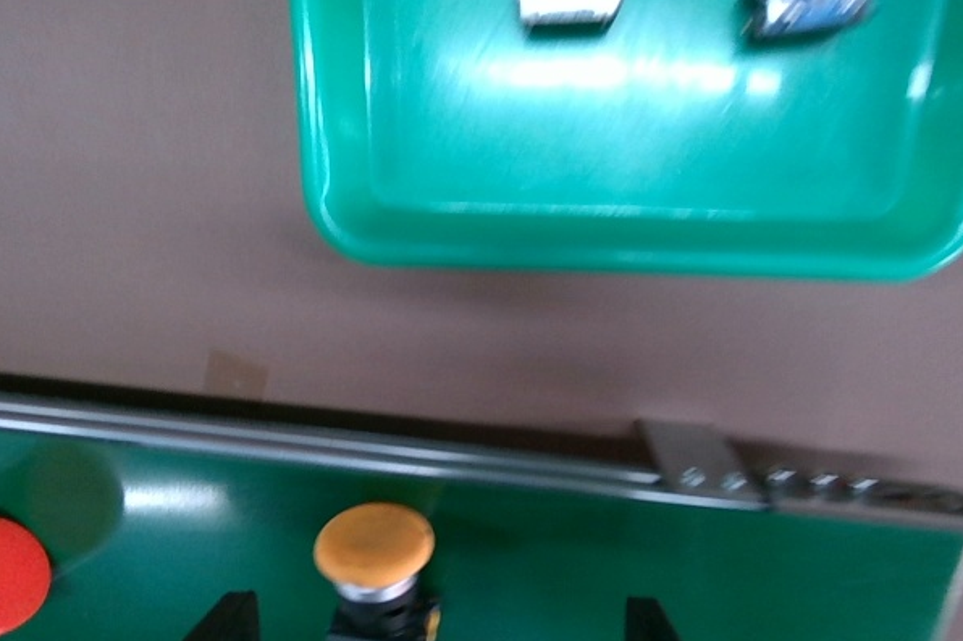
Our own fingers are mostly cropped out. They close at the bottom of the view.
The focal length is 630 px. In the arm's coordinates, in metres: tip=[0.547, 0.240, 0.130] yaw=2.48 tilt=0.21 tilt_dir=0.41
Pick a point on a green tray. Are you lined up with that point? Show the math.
Green tray: at (658, 144)
Spot straight below the gripper: (474, 501)
Gap right in the picture ≈ 0.067 m
Gap up in the picture ≈ 0.123 m
Picture right, in the arm's axes = (cos(yaw), sin(yaw)) = (cos(2.48), sin(2.48)) = (-0.789, 0.614)
Picture up, in the arm's axes = (-sin(yaw), cos(yaw)) = (-0.614, -0.789)
Move = gap right × picture right + gap up × picture up = 0.067 × (-0.789, 0.614) + 0.123 × (-0.614, -0.789) = (-0.128, -0.056) m
New position = tip + move = (0.547, 0.240) + (-0.128, -0.056) = (0.419, 0.184) m
Distance to move = √((-0.128)² + (-0.056)²) = 0.140 m
Lined up (within 0.02 m)? 0.140 ≥ 0.02, so no
